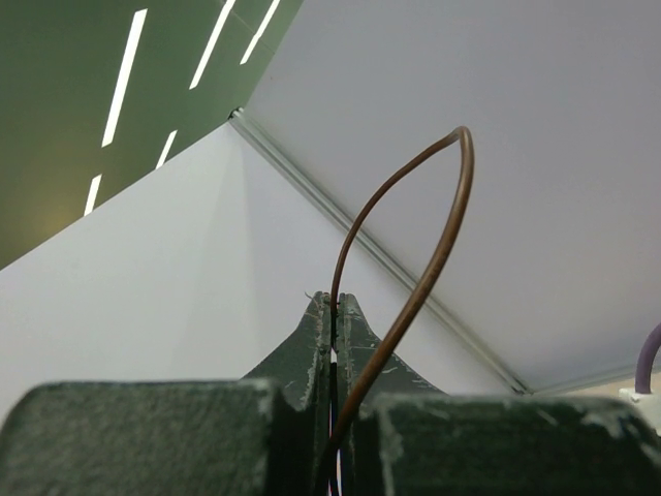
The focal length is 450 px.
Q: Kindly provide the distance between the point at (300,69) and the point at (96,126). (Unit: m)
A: 2.287
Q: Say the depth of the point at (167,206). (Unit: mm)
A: 836
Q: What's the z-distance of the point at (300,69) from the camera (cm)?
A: 87.6
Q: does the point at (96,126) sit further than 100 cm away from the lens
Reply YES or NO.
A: YES.
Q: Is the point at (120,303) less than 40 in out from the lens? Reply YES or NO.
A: YES.
